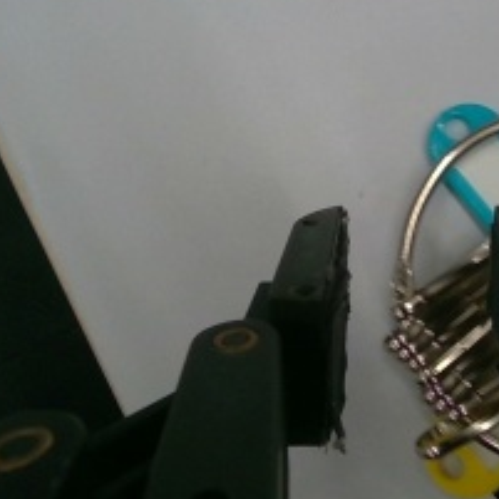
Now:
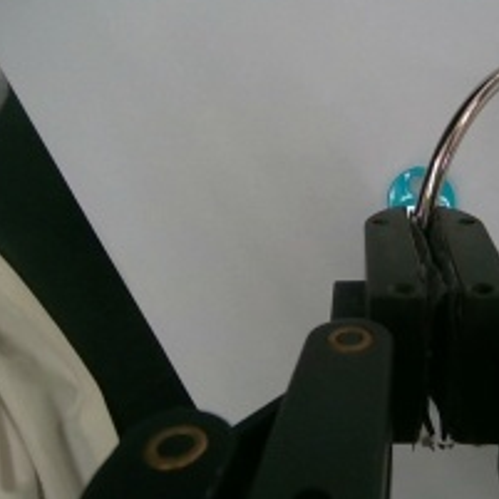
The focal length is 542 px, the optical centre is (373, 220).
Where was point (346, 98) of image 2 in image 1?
[373, 3]
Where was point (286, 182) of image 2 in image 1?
[279, 94]
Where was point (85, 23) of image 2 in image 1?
out of view
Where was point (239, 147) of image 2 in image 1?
[220, 40]
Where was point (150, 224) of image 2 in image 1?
[74, 120]
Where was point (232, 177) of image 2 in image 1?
[204, 76]
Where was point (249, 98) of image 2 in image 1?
out of view
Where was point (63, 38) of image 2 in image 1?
out of view
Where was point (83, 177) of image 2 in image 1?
out of view
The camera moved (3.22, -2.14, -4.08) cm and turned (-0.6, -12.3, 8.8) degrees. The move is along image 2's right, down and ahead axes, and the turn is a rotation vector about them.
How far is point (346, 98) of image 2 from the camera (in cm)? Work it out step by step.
In image 1: (373, 3)
Lens distortion: small
Corrected for the turn = (373, 3) rotated by (0.6, 12.3, -8.8) degrees = (456, -14)
Parallax in y = -14 - 98 = -112 px
Pixels from centre = -14 - 220 = -234 px
Depth = (focal length · move down - pixels from centre · move ahead) / parallax = (542 · (-2.14) - (-234) · (-4.08)) / (-112) = (-1159.88 - 954.72) / (-112) = -2114.6 / (-112) = 18.9 cm
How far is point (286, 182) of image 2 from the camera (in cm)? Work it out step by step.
In image 1: (279, 94)
Lens distortion: small
Corrected for the turn = (279, 94) rotated by (0.6, 12.3, -8.8) degrees = (377, 97)
Parallax in x = 377 - 286 = 91 px
Pixels from centre = 377 - 373 = 4 px
Depth = (focal length · move right - pixels from centre · move ahead) / parallax = (542 · 3.22 - 4 · (-4.08)) / 91 = (1745.24 - (-16.32)) / 91 = 1761.56 / 91 = 19.4 cm
